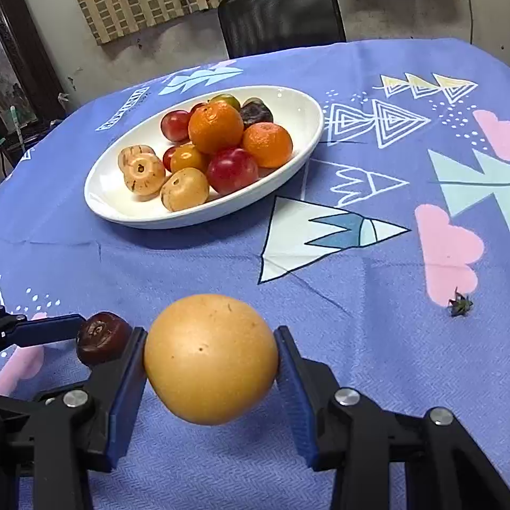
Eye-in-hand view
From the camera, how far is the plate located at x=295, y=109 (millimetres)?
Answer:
324
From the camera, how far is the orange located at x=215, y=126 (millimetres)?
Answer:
254
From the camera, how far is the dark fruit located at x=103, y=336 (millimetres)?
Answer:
201
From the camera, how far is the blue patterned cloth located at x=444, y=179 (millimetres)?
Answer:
216
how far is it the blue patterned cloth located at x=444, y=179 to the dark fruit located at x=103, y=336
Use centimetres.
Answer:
28.6
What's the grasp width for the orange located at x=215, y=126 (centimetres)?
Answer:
4.6
